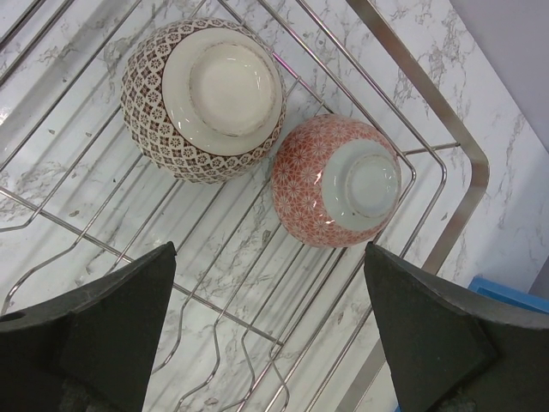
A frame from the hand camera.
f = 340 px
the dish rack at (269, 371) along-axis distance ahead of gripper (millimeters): 10
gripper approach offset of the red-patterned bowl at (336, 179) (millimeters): 90
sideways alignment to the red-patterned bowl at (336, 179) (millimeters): right 48
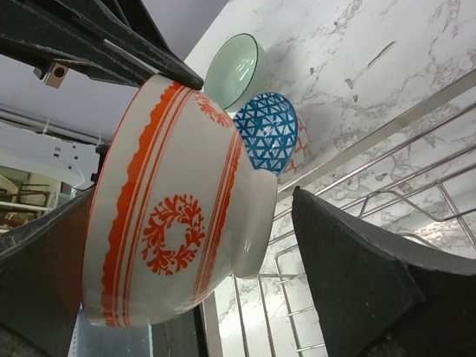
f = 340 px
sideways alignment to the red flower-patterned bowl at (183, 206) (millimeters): left 4
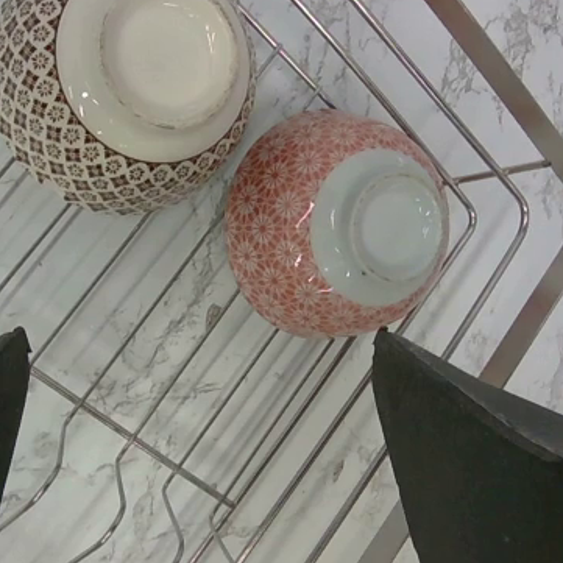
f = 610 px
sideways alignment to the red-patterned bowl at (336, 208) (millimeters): right 58
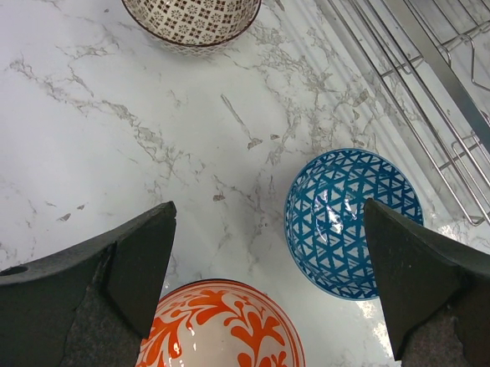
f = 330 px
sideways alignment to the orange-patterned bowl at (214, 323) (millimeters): left 42
